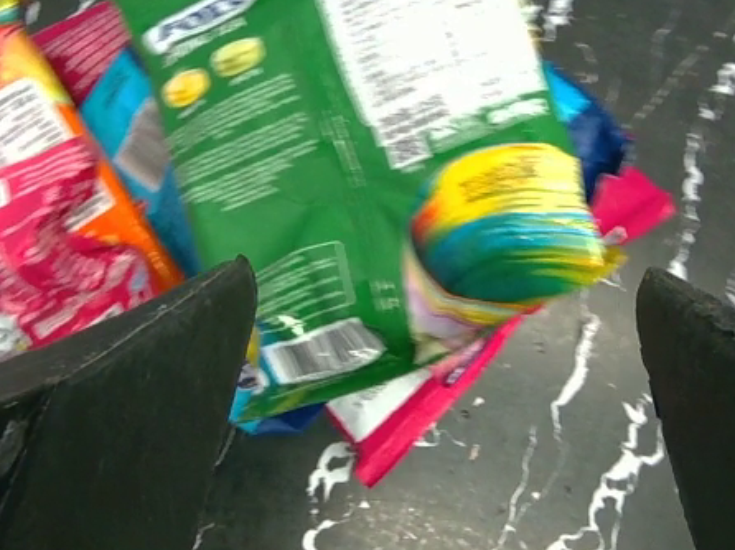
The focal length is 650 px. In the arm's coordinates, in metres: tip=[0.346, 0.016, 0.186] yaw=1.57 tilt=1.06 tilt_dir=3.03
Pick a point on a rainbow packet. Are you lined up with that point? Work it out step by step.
Rainbow packet: pixel (508, 229)
Spot straight below the gripper: (414, 287)
Offset right in the image ≈ 0.025 m
Offset up in the image ≈ 0.016 m
Image right, in the arm's axes = (cos(yaw), sin(yaw)) = (cos(1.57), sin(1.57)) = (0.001, 1.000)
Image up, in the arm's axes = (-sin(yaw), cos(yaw)) = (-1.000, 0.001)
Move = offset right × image right + offset up × image up = 0.025 × (0.001, 1.000) + 0.016 × (-1.000, 0.001) = (-0.016, 0.025) m
Goal = tip + move = (0.346, 0.016) + (-0.016, 0.025) = (0.330, 0.041) m
Distance to move = √((-0.016)² + 0.025²) = 0.030 m
Lined up (within 0.02 m)? 0.030 ≥ 0.02, so no
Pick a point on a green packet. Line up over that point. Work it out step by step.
Green packet: pixel (322, 111)
Spot straight below the gripper: (414, 287)
Offset right in the image ≈ -0.029 m
Offset up in the image ≈ 0.054 m
Image right, in the arm's axes = (cos(yaw), sin(yaw)) = (cos(1.57), sin(1.57)) = (0.001, 1.000)
Image up, in the arm's axes = (-sin(yaw), cos(yaw)) = (-1.000, 0.001)
Move = offset right × image right + offset up × image up = -0.029 × (0.001, 1.000) + 0.054 × (-1.000, 0.001) = (-0.054, -0.029) m
Goal = tip + move = (0.346, 0.016) + (-0.054, -0.029) = (0.292, -0.013) m
Distance to move = √((-0.054)² + (-0.029)²) = 0.061 m
Lined up already (within 0.02 m)? 0.061 ≥ 0.02, so no
